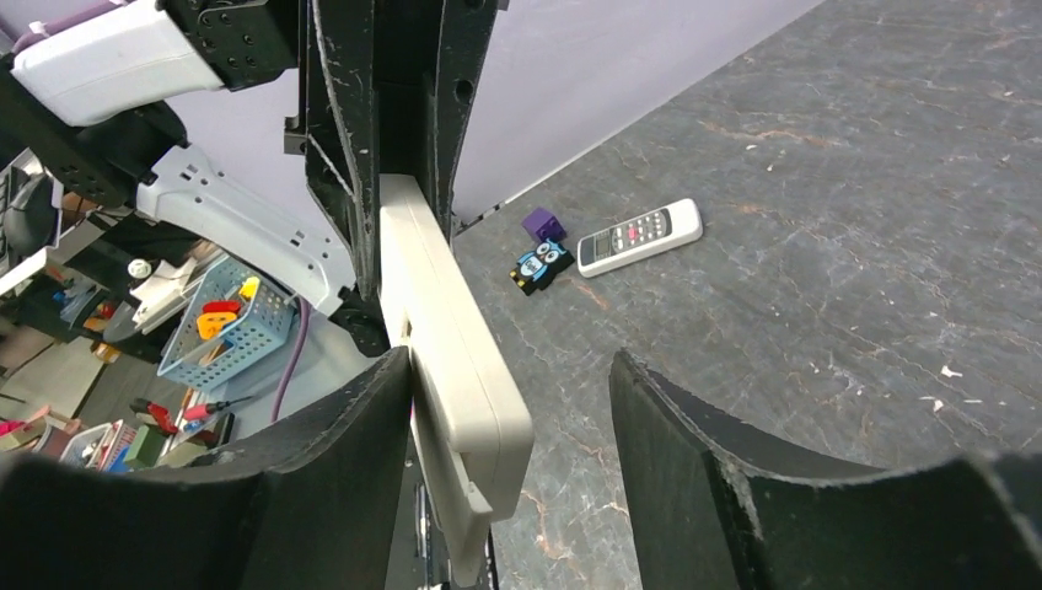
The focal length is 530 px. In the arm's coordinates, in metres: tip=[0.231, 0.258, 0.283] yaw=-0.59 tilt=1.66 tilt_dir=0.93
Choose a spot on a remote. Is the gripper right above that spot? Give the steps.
Remote: pixel (449, 333)
Where the gripper would land: (512, 356)
Offset right in the picture ≈ -0.007 m
Offset up in the picture ≈ -0.004 m
Picture right, in the arm's axes = (cos(yaw), sin(yaw)) = (cos(-0.59), sin(-0.59)) = (0.831, -0.556)
Picture up, in the arm's axes = (-sin(yaw), cos(yaw)) = (0.556, 0.831)
Move = offset right × picture right + offset up × picture up = -0.007 × (0.831, -0.556) + (-0.004) × (0.556, 0.831) = (-0.008, 0.001) m
Target = tip + move = (0.231, 0.258) + (-0.008, 0.001) = (0.223, 0.259) m
Length of the move = √((-0.008)² + 0.001²) = 0.008 m
Lined up (within 0.02 m)? 0.008 < 0.02, so yes
